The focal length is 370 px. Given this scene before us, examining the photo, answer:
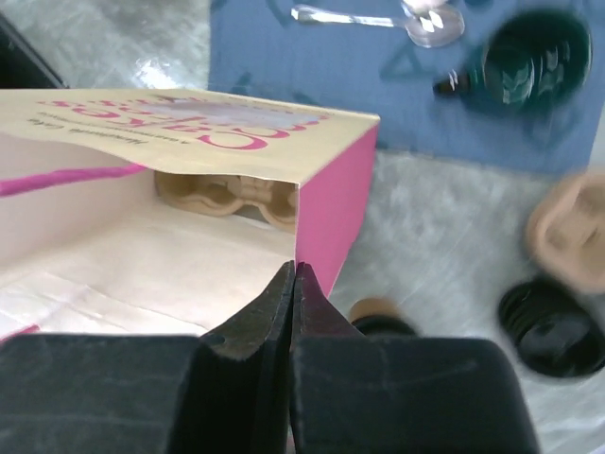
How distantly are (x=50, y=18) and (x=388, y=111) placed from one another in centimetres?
39.4

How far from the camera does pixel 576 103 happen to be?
1.265ft

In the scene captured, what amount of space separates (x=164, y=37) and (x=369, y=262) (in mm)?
344

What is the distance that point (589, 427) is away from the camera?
18.22 inches

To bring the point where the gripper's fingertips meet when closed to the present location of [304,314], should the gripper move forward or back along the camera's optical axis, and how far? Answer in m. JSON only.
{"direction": "back", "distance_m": 0.058}

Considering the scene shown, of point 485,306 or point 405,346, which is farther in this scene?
point 485,306

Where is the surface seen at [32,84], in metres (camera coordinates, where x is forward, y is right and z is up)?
(0.425, -0.321, 0.162)

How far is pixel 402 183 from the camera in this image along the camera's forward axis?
420 mm

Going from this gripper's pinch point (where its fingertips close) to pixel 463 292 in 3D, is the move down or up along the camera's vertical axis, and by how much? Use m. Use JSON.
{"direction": "down", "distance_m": 0.062}

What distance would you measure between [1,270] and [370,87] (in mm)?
356

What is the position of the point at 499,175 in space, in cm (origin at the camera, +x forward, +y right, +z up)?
(41.0, 21.0, 5.5)

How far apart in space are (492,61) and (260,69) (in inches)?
9.60

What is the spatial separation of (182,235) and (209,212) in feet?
0.167

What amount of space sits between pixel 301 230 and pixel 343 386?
0.357ft

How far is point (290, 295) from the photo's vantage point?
108 mm

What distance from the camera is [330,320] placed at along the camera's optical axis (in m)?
0.087

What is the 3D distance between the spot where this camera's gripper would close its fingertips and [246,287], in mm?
146

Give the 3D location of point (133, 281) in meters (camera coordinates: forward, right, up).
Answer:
(0.267, -0.128, -0.041)

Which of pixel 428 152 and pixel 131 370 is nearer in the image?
pixel 131 370

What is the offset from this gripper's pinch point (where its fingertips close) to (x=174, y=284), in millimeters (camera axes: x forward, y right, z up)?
(124, -95, -25)

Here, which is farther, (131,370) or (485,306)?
(485,306)

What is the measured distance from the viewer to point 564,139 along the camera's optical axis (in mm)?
394

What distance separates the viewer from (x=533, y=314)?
0.371m

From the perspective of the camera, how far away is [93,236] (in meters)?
0.294

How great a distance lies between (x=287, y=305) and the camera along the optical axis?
99 mm
